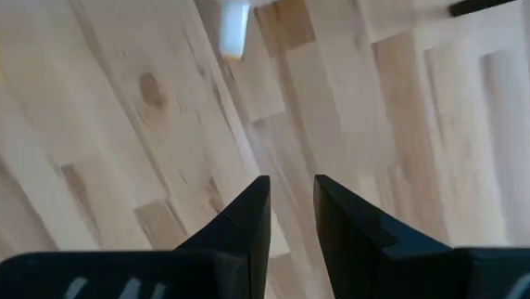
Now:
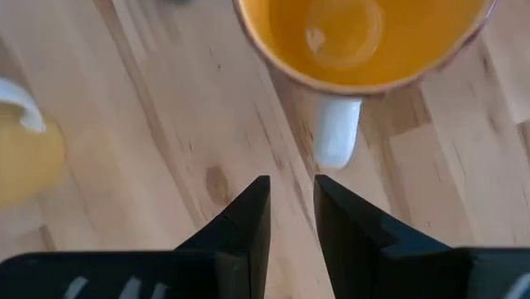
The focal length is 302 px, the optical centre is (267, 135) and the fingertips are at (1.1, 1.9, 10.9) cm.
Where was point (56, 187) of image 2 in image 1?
out of view
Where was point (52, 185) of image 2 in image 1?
out of view
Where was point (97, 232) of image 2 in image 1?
[40, 138]
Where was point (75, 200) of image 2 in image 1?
[14, 105]
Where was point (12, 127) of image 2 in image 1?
out of view
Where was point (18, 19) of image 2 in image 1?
out of view
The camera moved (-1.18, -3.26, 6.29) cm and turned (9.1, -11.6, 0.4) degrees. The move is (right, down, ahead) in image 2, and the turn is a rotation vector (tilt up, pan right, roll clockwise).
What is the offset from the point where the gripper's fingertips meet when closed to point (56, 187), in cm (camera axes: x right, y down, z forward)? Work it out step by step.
Same point in image 1: out of view, so can't triangulate
Depth by eye ≈ 24.4 cm
Right of the camera ≈ -17.3 cm
Down from the camera ≈ 4.2 cm
Offset = (right, down, depth) - fingertips = (-17.3, 4.2, 24.4) - (1.1, 1.9, 10.9) = (-18.4, 2.3, 13.5) cm
Between the fingers? no
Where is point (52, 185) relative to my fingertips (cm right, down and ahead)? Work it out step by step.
Same point in image 1: out of view, so can't triangulate
Depth by eye ≈ 24.3 cm
Right of the camera ≈ -17.6 cm
Down from the camera ≈ 4.0 cm
Offset = (right, down, depth) - fingertips = (-17.6, 4.0, 24.3) - (1.1, 1.9, 10.9) = (-18.7, 2.1, 13.4) cm
Between the fingers? no
